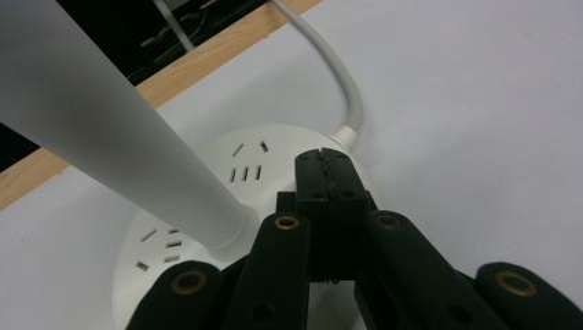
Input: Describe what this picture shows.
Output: A black gripper with its jaws closed is held over a round white base that has power outlet slots, a thick pale post rising from it and a cable coming out of its side.
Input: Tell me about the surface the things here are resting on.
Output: It is a plain, pale surface with a light wood-coloured strip along its far edge.
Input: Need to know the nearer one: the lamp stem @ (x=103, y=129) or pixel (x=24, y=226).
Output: That would be the lamp stem @ (x=103, y=129).
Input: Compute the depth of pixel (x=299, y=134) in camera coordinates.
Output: It's roughly 0.139 meters from the lens.
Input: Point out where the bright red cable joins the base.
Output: The cable is white or pale grey, not red.
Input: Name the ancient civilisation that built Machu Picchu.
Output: The Inca
